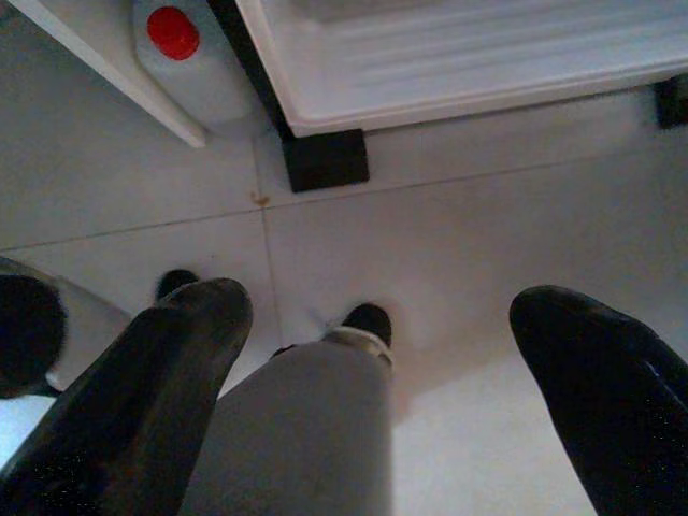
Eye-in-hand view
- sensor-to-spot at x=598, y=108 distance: 57.1 centimeters.
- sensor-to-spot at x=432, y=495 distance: 58.8 centimeters.
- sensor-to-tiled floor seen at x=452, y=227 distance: 59.0 centimeters.
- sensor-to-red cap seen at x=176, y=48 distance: 42.4 centimeters.
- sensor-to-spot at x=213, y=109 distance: 57.5 centimeters.
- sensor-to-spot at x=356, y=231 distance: 59.1 centimeters.
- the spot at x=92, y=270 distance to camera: 60.8 centimeters.
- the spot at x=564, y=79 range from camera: 55.8 centimeters.
